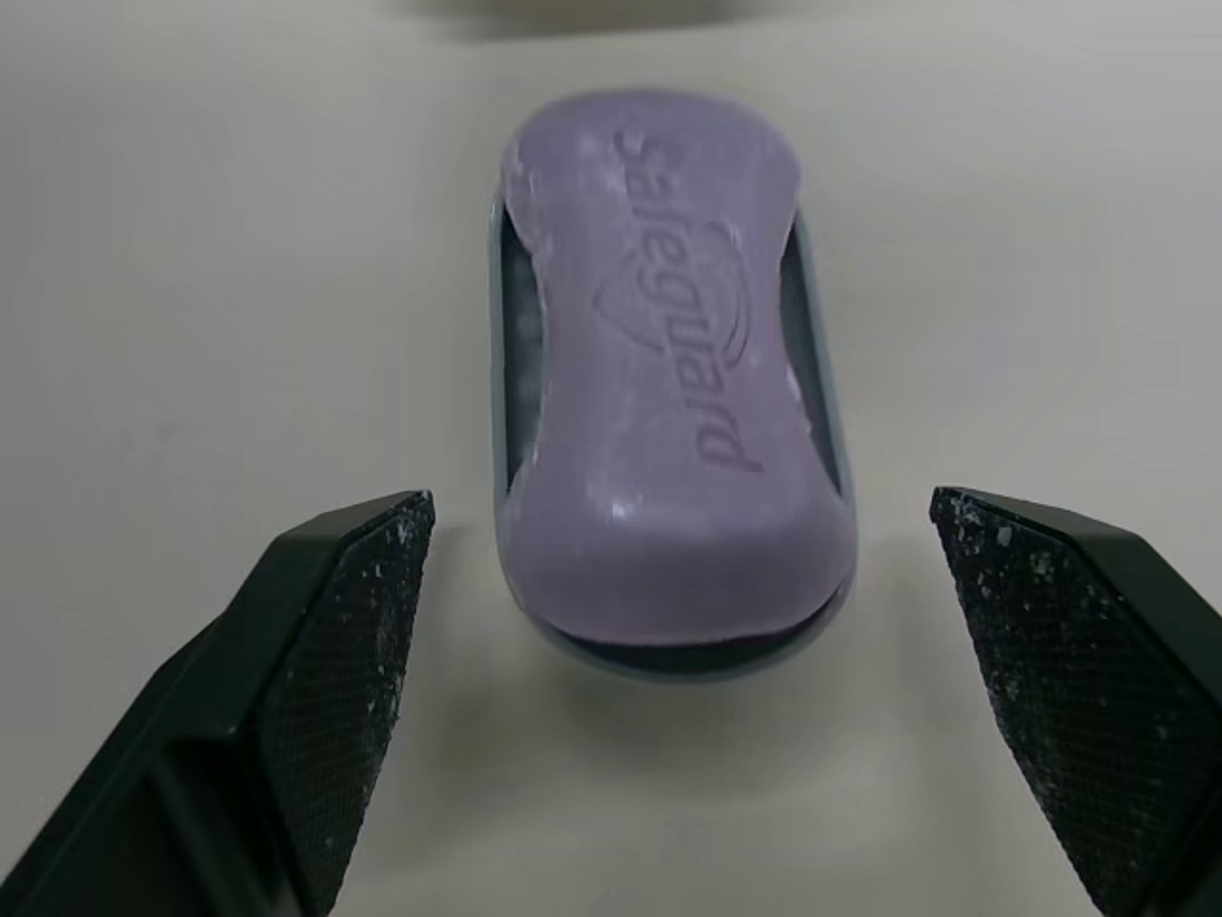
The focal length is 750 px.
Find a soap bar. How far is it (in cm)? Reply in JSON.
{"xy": [671, 383], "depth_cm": 9.9}
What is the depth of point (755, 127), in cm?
12.1
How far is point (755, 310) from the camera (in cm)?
10.7
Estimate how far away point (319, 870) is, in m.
0.067
